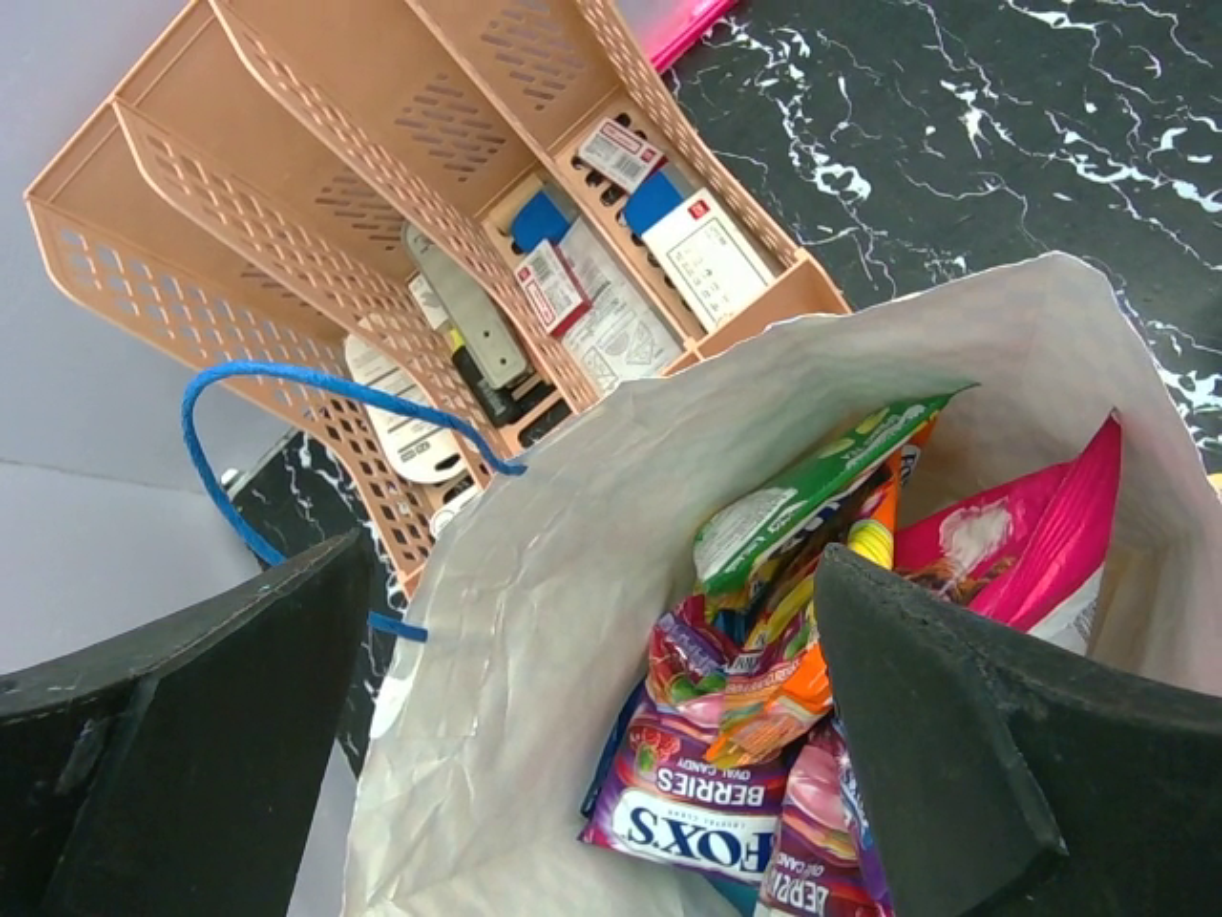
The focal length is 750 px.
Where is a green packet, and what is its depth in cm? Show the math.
Position in the image: (778, 514)
Endpoints: (697, 587), (889, 404)
Apparent size = √((889 − 697)² + (587 − 404)²) = 265 px
Actual size ≈ 11.9 cm
Depth = focal length × actual size / apparent size = 750 × 11.9 / 265 = 33.7 cm
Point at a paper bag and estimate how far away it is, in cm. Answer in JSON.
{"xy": [548, 581], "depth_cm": 32.5}
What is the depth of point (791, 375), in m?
0.31
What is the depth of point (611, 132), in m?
0.58
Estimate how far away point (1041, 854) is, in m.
0.07
